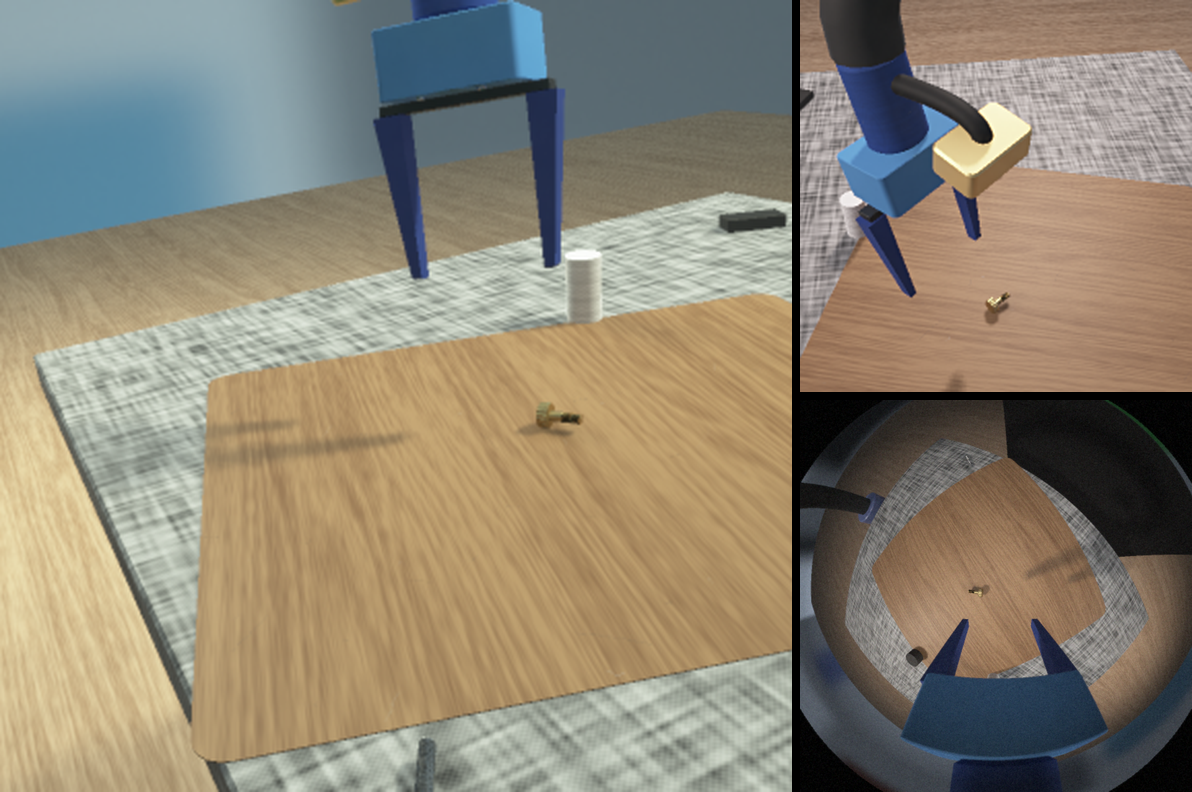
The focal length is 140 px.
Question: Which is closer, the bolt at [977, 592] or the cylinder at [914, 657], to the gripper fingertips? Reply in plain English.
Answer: That would be the bolt.

